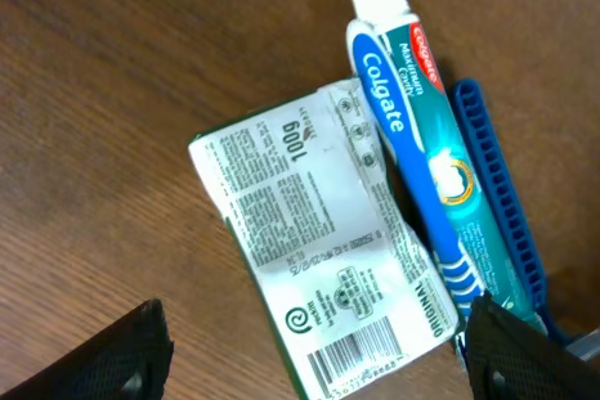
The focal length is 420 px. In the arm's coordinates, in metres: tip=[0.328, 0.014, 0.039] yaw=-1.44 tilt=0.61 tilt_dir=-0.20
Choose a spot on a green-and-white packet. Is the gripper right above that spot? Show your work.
Green-and-white packet: pixel (291, 163)
Spot straight below the gripper: (300, 303)
Offset right in the image ≈ -0.003 m
Offset up in the image ≈ 0.039 m
Image right, in the arm's axes = (cos(yaw), sin(yaw)) = (cos(-1.44), sin(-1.44)) = (0.130, -0.991)
Image up, in the arm's axes = (-sin(yaw), cos(yaw)) = (0.991, 0.130)
Move = offset right × image right + offset up × image up = -0.003 × (0.130, -0.991) + 0.039 × (0.991, 0.130) = (0.038, 0.008) m
New position = tip + move = (0.328, 0.014) + (0.038, 0.008) = (0.366, 0.022) m
Length of the move = √(0.038² + 0.008²) = 0.039 m
Lined up (within 0.02 m)? 0.039 ≥ 0.02, so no
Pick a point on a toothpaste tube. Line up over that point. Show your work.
Toothpaste tube: pixel (380, 4)
Spot straight below the gripper: (300, 303)
Offset right in the image ≈ 0.027 m
Offset up in the image ≈ 0.096 m
Image right, in the arm's axes = (cos(yaw), sin(yaw)) = (cos(-1.44), sin(-1.44)) = (0.130, -0.991)
Image up, in the arm's axes = (-sin(yaw), cos(yaw)) = (0.991, 0.130)
Move = offset right × image right + offset up × image up = 0.027 × (0.130, -0.991) + 0.096 × (0.991, 0.130) = (0.099, -0.014) m
New position = tip + move = (0.328, 0.014) + (0.099, -0.014) = (0.427, 0.000) m
Length of the move = √(0.099² + (-0.014)²) = 0.100 m
Lined up before moving (within 0.02 m)? 0.100 ≥ 0.02, so no
